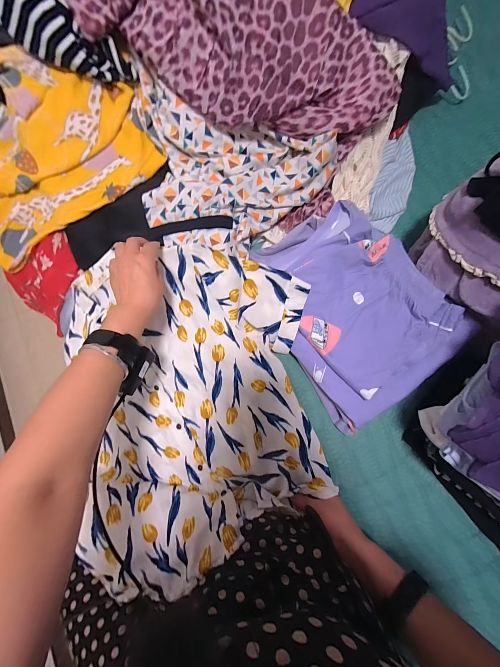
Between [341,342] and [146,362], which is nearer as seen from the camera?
[146,362]

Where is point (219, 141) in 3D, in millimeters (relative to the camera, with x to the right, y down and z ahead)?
(-55, -341, 474)

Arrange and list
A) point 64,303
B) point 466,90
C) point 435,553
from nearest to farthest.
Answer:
point 435,553
point 64,303
point 466,90

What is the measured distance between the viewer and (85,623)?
0.434 metres

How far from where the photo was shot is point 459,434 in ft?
1.025

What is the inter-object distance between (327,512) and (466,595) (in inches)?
9.14

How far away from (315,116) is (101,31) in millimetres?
347

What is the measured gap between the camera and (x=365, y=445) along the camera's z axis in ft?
1.507

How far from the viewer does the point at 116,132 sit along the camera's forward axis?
0.471 meters

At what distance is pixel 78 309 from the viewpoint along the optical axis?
1.733 ft

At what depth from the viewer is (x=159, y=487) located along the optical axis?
0.461m

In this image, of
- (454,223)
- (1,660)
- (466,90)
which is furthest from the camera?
(466,90)

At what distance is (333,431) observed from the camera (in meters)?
0.462

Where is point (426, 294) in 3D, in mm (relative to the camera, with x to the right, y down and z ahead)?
(274, -60, 413)

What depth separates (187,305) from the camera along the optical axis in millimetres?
493

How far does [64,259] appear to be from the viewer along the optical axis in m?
0.532

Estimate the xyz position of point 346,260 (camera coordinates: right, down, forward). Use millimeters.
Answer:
(159, -120, 439)

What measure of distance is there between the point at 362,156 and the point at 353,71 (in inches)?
5.04

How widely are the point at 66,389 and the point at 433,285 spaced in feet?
1.713

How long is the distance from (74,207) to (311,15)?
49.2cm

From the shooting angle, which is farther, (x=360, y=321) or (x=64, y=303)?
(x=64, y=303)

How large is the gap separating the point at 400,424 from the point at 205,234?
1.561 feet

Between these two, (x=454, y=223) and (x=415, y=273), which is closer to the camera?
(x=454, y=223)
